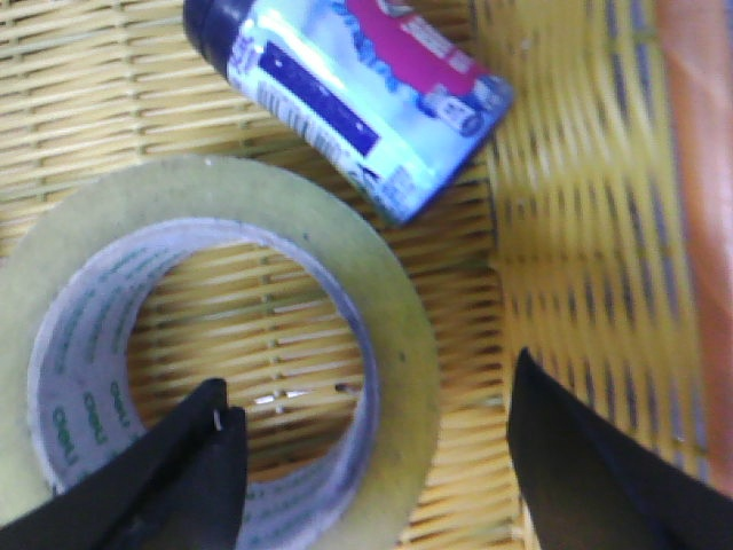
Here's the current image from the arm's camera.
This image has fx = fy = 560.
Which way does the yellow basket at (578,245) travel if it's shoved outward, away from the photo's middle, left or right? Right.
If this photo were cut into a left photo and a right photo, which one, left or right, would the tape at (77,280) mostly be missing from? Right.
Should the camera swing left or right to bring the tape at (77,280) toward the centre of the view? Left.
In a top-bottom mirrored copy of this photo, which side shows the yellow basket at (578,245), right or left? Right.
